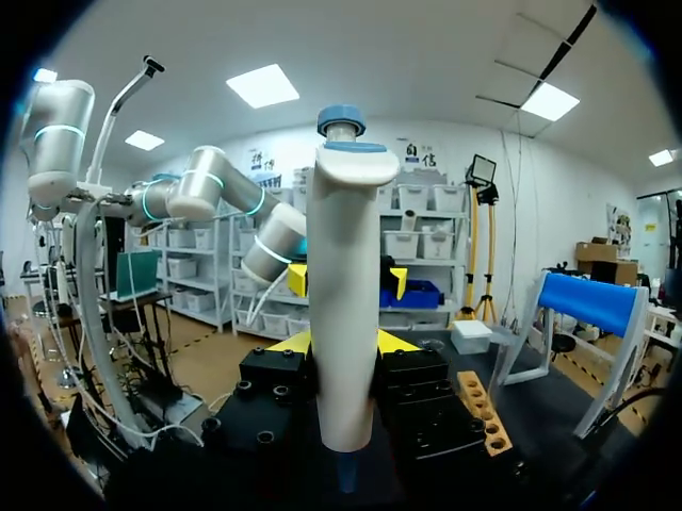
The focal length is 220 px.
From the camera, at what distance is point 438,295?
1.780 m

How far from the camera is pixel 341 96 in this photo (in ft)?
6.644

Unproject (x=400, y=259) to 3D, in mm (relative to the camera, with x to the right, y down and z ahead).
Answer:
(458, 88, 1858)

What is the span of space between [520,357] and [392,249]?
56.48 inches

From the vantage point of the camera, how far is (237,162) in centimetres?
278.4

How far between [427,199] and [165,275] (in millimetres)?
3495

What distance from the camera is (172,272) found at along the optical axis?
7.930ft

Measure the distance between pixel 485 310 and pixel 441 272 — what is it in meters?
0.679

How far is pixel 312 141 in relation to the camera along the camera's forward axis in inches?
101.76

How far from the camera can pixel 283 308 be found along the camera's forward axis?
230.7cm

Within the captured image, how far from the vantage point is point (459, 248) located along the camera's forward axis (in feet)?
7.019

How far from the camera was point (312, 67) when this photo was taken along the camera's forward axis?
154.4 cm

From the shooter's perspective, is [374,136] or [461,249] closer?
[461,249]

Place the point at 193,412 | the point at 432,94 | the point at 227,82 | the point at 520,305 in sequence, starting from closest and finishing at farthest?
the point at 193,412
the point at 227,82
the point at 432,94
the point at 520,305

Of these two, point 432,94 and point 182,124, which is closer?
point 432,94

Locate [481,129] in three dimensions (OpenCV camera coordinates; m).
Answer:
(1.723, -1.522, 2.185)

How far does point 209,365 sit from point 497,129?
413.7 cm

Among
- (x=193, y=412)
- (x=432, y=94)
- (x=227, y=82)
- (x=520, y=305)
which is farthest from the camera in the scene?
(x=520, y=305)

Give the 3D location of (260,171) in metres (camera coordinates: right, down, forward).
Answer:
(-1.123, -1.015, 2.701)

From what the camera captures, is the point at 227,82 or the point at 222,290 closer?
the point at 227,82

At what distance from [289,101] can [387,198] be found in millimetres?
1581

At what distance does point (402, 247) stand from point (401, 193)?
1.637 feet

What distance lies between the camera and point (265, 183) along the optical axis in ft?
8.799
